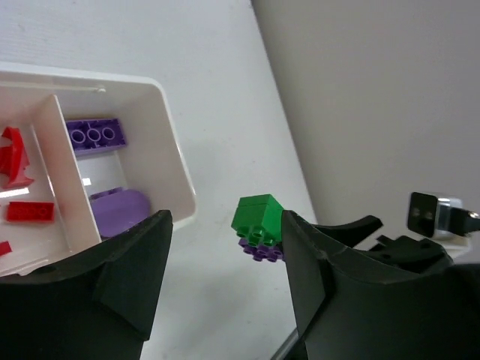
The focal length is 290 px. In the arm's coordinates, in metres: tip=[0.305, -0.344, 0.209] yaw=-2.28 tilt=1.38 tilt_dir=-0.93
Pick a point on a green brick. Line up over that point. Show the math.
Green brick: pixel (257, 219)
Spot straight below the gripper: (74, 257)
Gap right in the picture ~ 0.070 m
Gap up in the picture ~ 0.020 m
Picture right, in the arm's axes = (cos(yaw), sin(yaw)) = (cos(-2.28), sin(-2.28)) = (-0.651, -0.759)
Picture up, in the arm's axes = (-sin(yaw), cos(yaw)) = (0.759, -0.651)
Move = gap right * picture right + gap up * picture up = 0.070 * (-0.651, -0.759) + 0.020 * (0.759, -0.651) = (-0.030, -0.066) m
New position = tip + move = (0.305, -0.344) + (-0.030, -0.066) = (0.275, -0.410) m
Distance to move = sqrt((-0.030)**2 + (-0.066)**2) = 0.072 m
Lined up already (within 0.02 m)? 0.072 >= 0.02, so no
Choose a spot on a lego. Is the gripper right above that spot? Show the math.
Lego: pixel (20, 211)
Spot straight below the gripper: (74, 257)
Gap right in the picture ~ -0.053 m
Gap up in the picture ~ 0.030 m
Picture right, in the arm's axes = (cos(yaw), sin(yaw)) = (cos(-2.28), sin(-2.28)) = (-0.651, -0.759)
Picture up, in the arm's axes = (-sin(yaw), cos(yaw)) = (0.759, -0.651)
Move = gap right * picture right + gap up * picture up = -0.053 * (-0.651, -0.759) + 0.030 * (0.759, -0.651) = (0.057, 0.021) m
New position = tip + move = (0.305, -0.344) + (0.057, 0.021) = (0.362, -0.323) m
Distance to move = sqrt(0.057**2 + 0.021**2) = 0.061 m
Lined up (within 0.02 m)? 0.061 >= 0.02, so no
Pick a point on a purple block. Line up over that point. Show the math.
Purple block: pixel (94, 135)
Spot straight below the gripper: (74, 257)
Gap right in the picture ~ -0.014 m, after correcting for the viewing angle (in raw pixels, the point is right of the landing spot)
Gap up in the picture ~ 0.117 m
Picture right, in the arm's axes = (cos(yaw), sin(yaw)) = (cos(-2.28), sin(-2.28)) = (-0.651, -0.759)
Picture up, in the arm's axes = (-sin(yaw), cos(yaw)) = (0.759, -0.651)
Move = gap right * picture right + gap up * picture up = -0.014 * (-0.651, -0.759) + 0.117 * (0.759, -0.651) = (0.098, -0.066) m
New position = tip + move = (0.305, -0.344) + (0.098, -0.066) = (0.403, -0.410) m
Distance to move = sqrt(0.098**2 + (-0.066)**2) = 0.118 m
Lined up already (within 0.02 m)? 0.118 >= 0.02, so no
